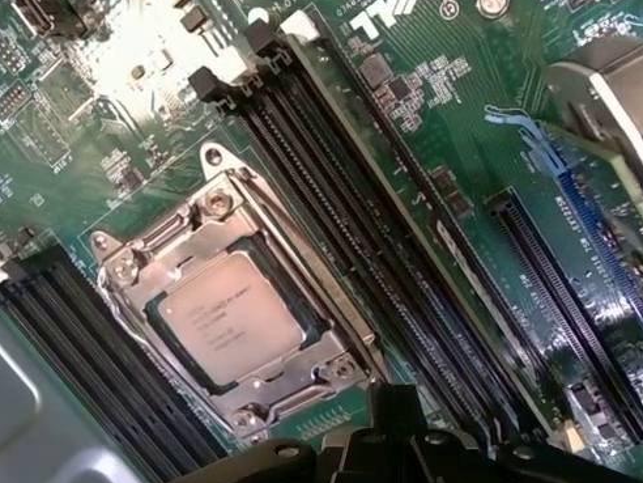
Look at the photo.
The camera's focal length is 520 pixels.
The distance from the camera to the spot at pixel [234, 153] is 6.5 inches.
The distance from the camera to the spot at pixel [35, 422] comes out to 8.1 inches.
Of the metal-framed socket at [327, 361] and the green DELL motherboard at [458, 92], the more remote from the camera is the metal-framed socket.
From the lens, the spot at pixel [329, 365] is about 6.9 inches away.
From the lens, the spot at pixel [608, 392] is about 5.9 inches away.
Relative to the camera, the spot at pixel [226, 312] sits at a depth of 6.9 inches.
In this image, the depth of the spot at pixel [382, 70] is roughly 5.7 inches.
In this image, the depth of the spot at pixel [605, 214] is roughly 4.3 inches.
